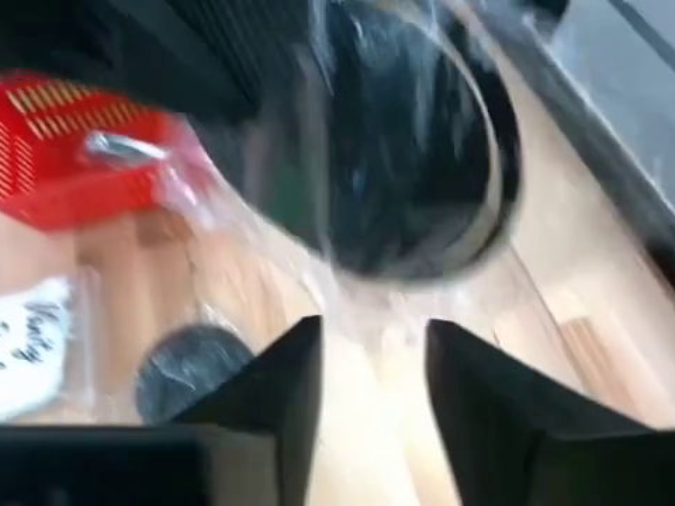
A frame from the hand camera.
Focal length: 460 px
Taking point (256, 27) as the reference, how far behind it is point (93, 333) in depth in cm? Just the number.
19.0

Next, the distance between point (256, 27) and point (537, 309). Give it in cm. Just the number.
27.8

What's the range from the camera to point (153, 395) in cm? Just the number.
27.3

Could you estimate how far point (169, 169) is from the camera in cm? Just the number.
31.4

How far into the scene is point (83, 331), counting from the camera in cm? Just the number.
29.4

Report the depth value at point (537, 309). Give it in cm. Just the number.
31.6

